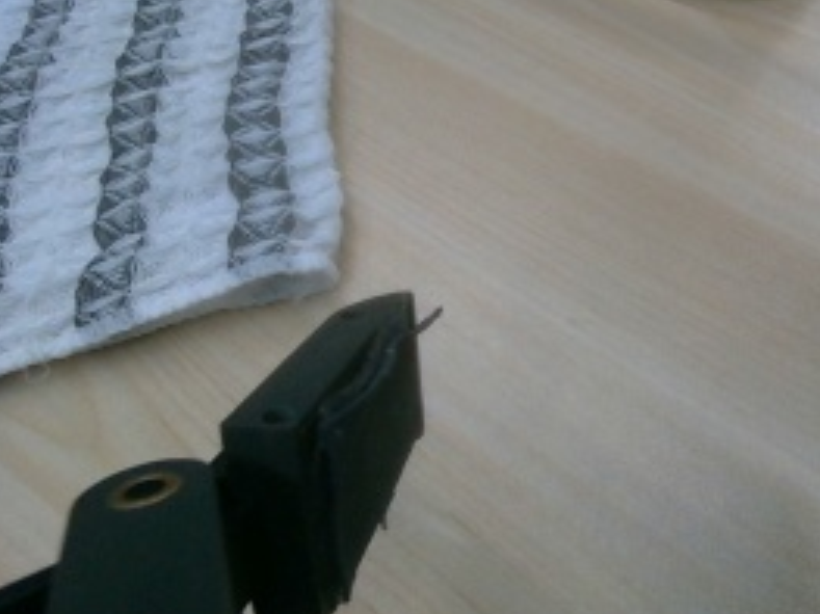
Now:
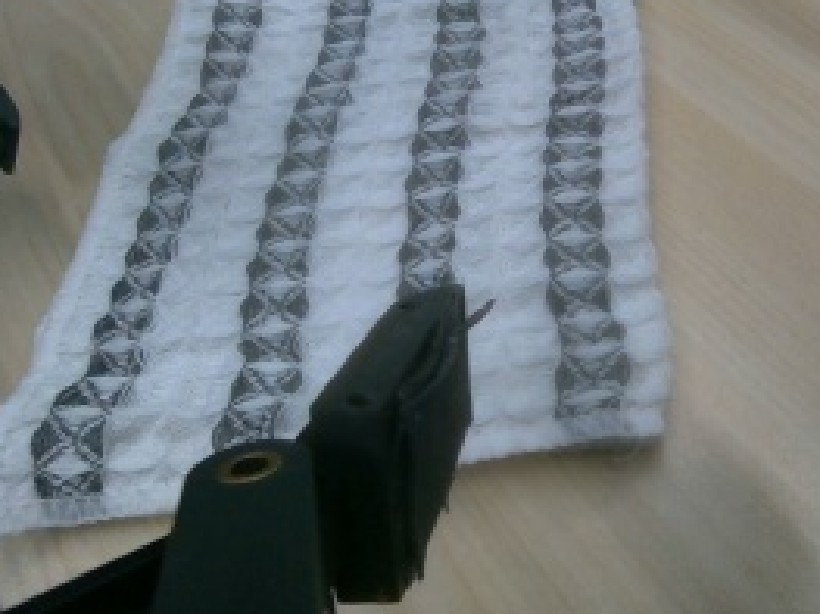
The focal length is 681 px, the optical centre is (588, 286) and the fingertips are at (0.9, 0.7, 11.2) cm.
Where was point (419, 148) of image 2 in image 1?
[119, 91]
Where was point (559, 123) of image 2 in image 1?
[250, 55]
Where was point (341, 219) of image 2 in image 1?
[45, 158]
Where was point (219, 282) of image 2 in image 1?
out of view
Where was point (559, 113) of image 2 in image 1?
[249, 47]
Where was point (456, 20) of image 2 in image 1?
out of view
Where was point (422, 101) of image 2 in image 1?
[121, 53]
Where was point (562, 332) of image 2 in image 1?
[243, 209]
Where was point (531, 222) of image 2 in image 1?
[217, 130]
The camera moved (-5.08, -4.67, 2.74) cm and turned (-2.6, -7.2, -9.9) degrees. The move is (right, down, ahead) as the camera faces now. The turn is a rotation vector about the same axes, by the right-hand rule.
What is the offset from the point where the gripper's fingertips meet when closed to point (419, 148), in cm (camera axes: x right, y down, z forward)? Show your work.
In image 1: (119, 91)
Lens distortion: small
With the camera's turn undone = (119, 91) rotated by (2.6, 7.2, 9.9) degrees = (269, 5)
Parallax in x = 269 - 419 = -150 px
Pixels from centre = 269 - 588 = -319 px
Depth = (focal length × move right - pixels from centre × move ahead) / parallax = (681 × (-5.08) - (-319) × 2.74) / (-150) = (-3459.48 - (-874.06)) / (-150) = -2585.42 / (-150) = 17.2 cm
Right of the camera = (x - centre x) × depth / focal length = (419 - 588) × 17.2 / 681 = -4.3 cm
Down from the camera = (y - centre y) × depth / focal length = (148 - 286) × 17.2 / 681 = -3.5 cm
Offset = (right, down, depth) - fingertips = (-4.3, -3.5, 17.2) - (0.9, 0.7, 11.2) = (-5.2, -4.2, 6.0) cm
Would closing now pinch that exact spot? no
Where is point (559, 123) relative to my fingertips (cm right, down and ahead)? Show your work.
In image 1: (250, 55)
Lens distortion: small
With the camera's turn undone = (250, 55) rotated by (2.6, 7.2, 9.9) degrees = (391, -14)
Parallax in x = 391 - 559 = -168 px
Pixels from centre = 391 - 588 = -197 px
Depth = (focal length × move right - pixels from centre × move ahead) / parallax = (681 × (-5.08) - (-197) × 2.74) / (-168) = (-3459.48 - (-539.78)) / (-168) = -2919.7 / (-168) = 17.4 cm
Right of the camera = (x - centre x) × depth / focal length = (559 - 588) × 17.4 / 681 = -0.7 cm
Down from the camera = (y - centre y) × depth / focal length = (123 - 286) × 17.4 / 681 = -4.2 cm
Offset = (right, down, depth) - fingertips = (-0.7, -4.2, 17.4) - (0.9, 0.7, 11.2) = (-1.6, -4.9, 6.2) cm
Would closing now pinch that exact spot? no
